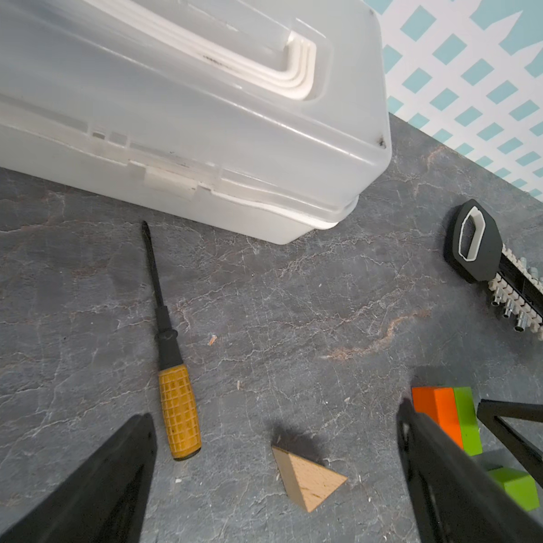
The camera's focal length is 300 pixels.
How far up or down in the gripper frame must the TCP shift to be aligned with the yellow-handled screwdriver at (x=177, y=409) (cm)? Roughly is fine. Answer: Down by 8 cm.
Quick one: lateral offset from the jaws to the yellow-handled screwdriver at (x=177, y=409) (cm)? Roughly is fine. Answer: Left by 6 cm.
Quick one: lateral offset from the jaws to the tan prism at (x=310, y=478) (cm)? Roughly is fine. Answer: Right by 3 cm.
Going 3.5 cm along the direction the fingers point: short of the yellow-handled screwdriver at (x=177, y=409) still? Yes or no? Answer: Yes.
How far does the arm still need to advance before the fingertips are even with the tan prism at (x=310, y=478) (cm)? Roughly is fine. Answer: 7 cm.
